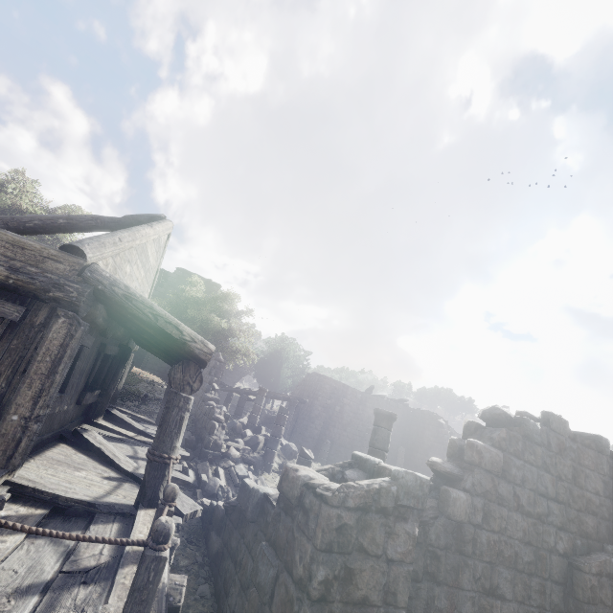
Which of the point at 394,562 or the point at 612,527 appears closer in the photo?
the point at 394,562

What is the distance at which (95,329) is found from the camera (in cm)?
645

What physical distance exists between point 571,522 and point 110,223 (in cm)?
1244

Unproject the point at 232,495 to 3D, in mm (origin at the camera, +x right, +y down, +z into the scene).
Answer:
(-2306, 5878, 9523)

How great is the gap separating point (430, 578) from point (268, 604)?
2.22 meters

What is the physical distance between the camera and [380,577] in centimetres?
352

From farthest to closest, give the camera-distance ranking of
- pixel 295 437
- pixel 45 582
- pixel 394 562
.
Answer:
pixel 295 437, pixel 394 562, pixel 45 582

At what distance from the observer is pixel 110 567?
326cm

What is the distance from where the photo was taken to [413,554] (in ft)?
12.3

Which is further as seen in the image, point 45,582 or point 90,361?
point 90,361

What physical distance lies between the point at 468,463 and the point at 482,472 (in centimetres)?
27

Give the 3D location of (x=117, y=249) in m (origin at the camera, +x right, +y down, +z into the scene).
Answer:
(-3.73, -1.12, 6.05)

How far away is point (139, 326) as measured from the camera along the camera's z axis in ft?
17.8

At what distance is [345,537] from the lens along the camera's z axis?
3.45m

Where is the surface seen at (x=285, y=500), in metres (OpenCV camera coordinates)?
(-0.29, 2.70, 4.27)

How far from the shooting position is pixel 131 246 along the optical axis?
6762 millimetres

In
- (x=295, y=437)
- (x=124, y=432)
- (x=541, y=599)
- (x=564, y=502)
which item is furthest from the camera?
(x=295, y=437)

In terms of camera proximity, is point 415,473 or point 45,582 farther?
point 415,473

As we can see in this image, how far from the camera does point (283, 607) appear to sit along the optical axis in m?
3.41

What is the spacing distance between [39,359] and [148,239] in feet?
13.9

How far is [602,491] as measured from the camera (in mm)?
6297

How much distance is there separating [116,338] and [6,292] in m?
3.90

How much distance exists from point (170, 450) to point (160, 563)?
239 centimetres
